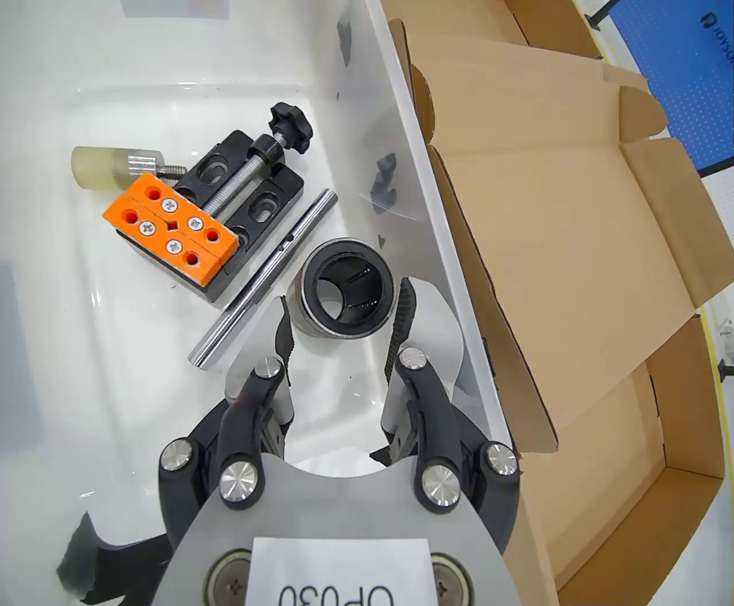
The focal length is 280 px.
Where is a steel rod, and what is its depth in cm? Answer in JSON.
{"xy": [265, 277], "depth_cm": 19.0}
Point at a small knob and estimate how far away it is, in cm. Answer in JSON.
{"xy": [110, 168], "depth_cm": 16.8}
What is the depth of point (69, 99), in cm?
17.1
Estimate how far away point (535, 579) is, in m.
0.165
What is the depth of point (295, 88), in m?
0.219
